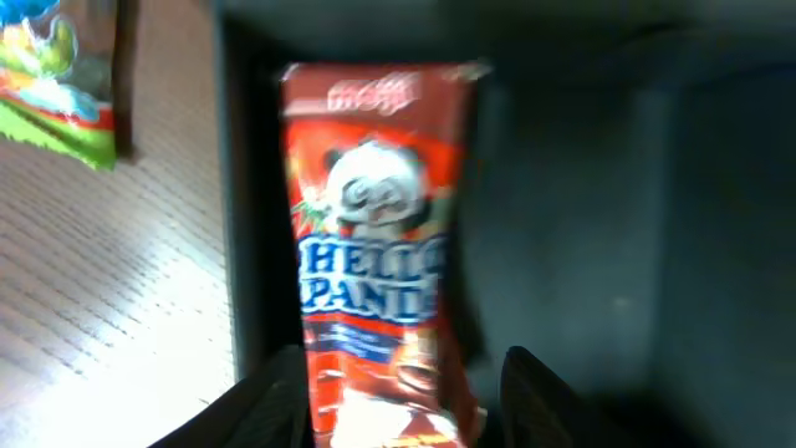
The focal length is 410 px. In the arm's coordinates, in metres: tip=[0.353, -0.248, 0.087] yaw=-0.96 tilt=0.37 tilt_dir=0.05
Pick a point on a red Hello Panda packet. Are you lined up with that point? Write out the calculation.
Red Hello Panda packet: pixel (379, 237)
Where the gripper would land: (374, 310)
Error right in the picture ~ 0.001 m
Error up in the picture ~ 0.025 m
Picture right, in the arm's axes = (cos(yaw), sin(yaw)) = (cos(-0.96), sin(-0.96)) = (0.574, -0.819)
Picture up, in the arm's axes = (-sin(yaw), cos(yaw)) = (0.819, 0.574)
Move = error right * picture right + error up * picture up = 0.001 * (0.574, -0.819) + 0.025 * (0.819, 0.574) = (0.021, 0.014) m
New position = tip + move = (0.353, -0.248) + (0.021, 0.014) = (0.374, -0.234) m
Distance to move = sqrt(0.021**2 + 0.014**2) = 0.025 m
Lined up (within 0.02 m)? 0.025 >= 0.02, so no
